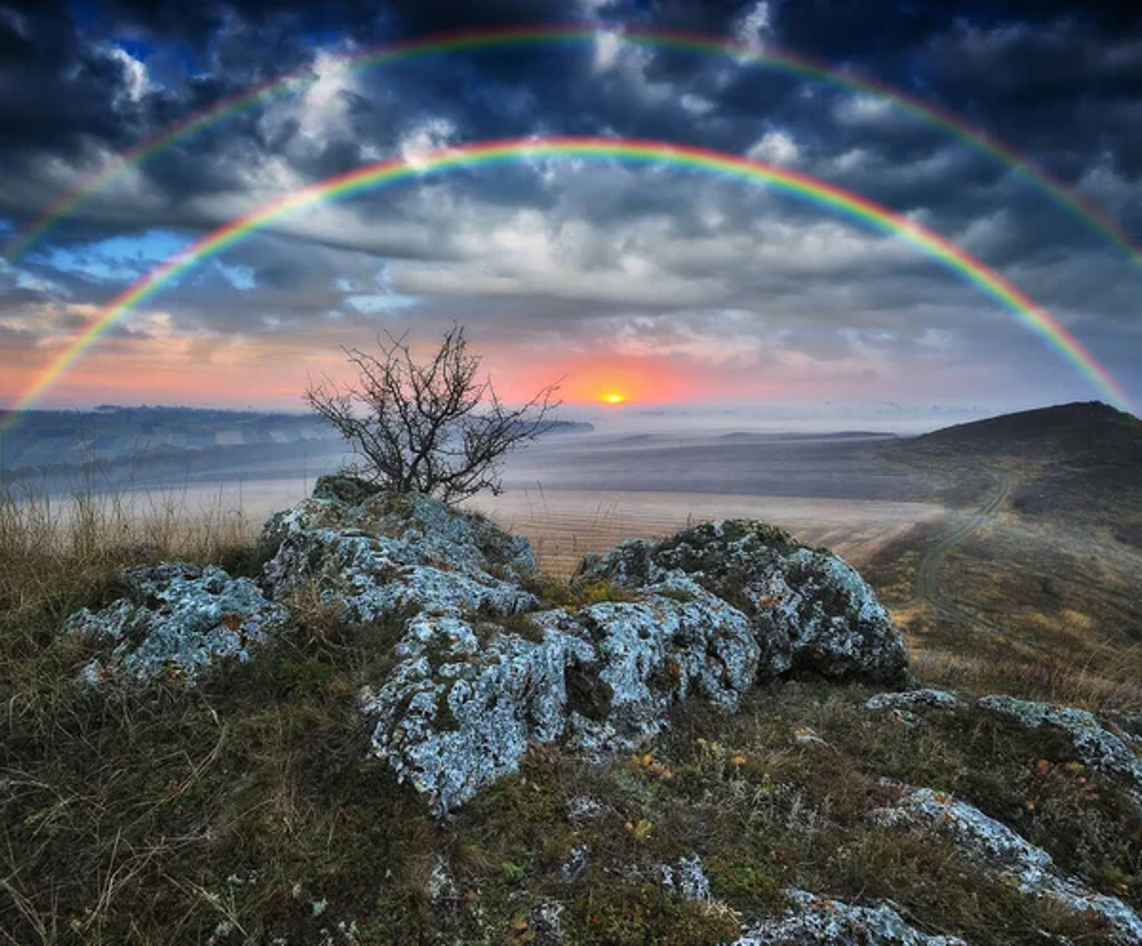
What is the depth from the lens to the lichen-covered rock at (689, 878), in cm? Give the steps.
Opposite edges: (660, 878), (708, 878)
True size parallel to the image plane ≈ 29.2 cm
Size in the image = 708 − 660 = 48 px
Focal length ≈ 570 px
Depth = focal length × true size ÷ size in the image = 570 × 29.2 ÷ 48 = 346.8 cm
